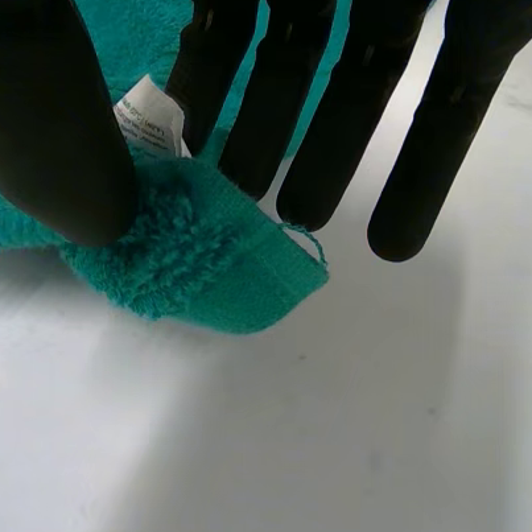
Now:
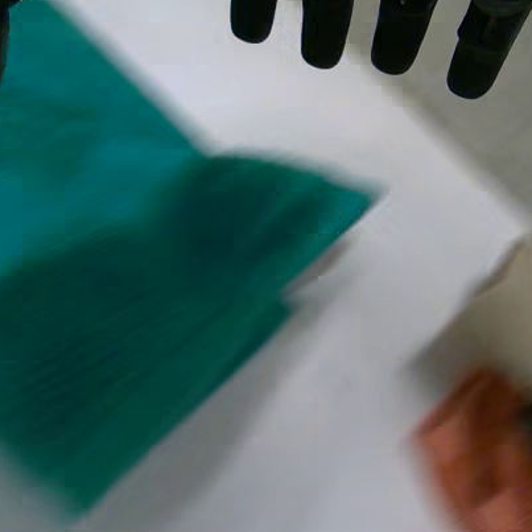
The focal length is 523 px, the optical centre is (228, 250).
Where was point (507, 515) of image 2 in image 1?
out of view
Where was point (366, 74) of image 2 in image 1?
out of view
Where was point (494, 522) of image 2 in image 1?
out of view
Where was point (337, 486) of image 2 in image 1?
out of view
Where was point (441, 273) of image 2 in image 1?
out of view
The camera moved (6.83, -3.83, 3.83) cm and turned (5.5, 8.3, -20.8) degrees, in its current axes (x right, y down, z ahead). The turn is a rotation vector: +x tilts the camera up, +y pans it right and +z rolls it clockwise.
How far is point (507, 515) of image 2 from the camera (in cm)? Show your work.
In image 1: out of view, so can't triangulate
Estimated depth ≈ 21.5 cm
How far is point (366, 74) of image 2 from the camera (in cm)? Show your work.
In image 1: out of view, so can't triangulate
Estimated depth ≈ 54.7 cm
